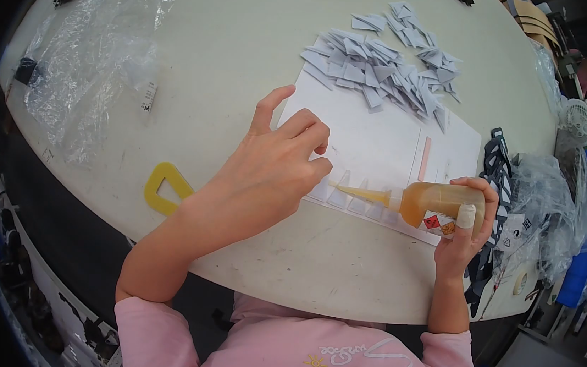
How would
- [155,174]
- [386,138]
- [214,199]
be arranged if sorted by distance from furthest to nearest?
[386,138] → [155,174] → [214,199]

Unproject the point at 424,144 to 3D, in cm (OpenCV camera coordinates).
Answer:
(20.5, -6.1, 29.4)

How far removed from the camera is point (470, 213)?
0.161m

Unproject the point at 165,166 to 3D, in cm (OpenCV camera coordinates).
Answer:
(-16.2, -2.1, 23.9)

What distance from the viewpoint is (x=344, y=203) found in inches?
10.82

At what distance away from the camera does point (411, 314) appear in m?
0.296

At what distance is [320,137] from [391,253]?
0.212 m

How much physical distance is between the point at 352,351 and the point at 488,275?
0.420 m

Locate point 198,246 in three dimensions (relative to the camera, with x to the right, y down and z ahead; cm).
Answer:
(-8.3, 5.3, 16.9)

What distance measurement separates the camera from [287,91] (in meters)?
0.192

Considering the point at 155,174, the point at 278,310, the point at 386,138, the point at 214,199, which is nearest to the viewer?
the point at 214,199

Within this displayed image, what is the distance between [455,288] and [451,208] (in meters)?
0.148

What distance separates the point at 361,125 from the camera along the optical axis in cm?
27.7

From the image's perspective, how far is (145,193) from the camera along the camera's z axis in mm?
238

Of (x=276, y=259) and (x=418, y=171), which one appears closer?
(x=276, y=259)

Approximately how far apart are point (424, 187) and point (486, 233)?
0.105 m

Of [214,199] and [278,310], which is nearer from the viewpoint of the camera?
[214,199]

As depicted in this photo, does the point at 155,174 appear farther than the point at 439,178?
No

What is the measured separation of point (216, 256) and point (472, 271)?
49.1 cm

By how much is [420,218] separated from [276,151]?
0.548 ft

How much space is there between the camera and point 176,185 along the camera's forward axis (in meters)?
0.243

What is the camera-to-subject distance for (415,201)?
209 mm

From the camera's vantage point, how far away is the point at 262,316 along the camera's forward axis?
0.321 meters
